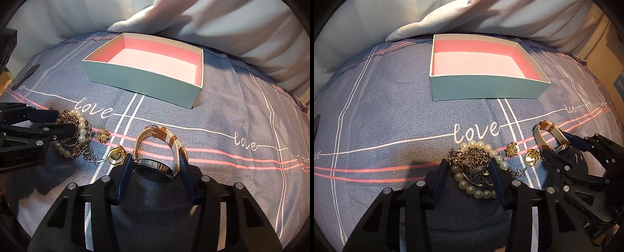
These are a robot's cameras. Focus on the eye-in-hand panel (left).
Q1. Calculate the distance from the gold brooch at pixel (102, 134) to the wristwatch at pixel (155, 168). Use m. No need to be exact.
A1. approx. 0.09 metres

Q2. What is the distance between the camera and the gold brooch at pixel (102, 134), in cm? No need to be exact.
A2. approx. 15 centimetres

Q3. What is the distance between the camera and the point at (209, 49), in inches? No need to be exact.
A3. approx. 12 inches

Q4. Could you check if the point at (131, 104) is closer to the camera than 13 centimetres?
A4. no

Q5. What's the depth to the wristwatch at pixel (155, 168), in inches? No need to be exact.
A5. approx. 4 inches

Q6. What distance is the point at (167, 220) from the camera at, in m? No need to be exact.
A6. approx. 0.09 metres

